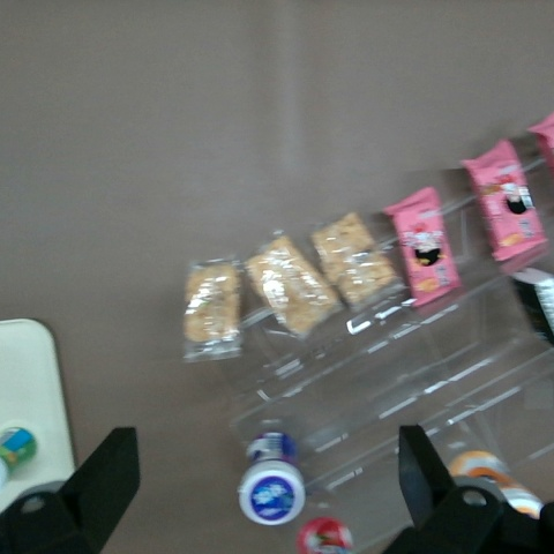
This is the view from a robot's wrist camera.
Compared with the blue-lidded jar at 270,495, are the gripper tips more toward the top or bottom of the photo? top
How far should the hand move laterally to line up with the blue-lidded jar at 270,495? 0.019 m left
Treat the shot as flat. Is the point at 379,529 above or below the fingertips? below
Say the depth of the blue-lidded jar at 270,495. 0.403 m
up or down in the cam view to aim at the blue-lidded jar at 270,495 down
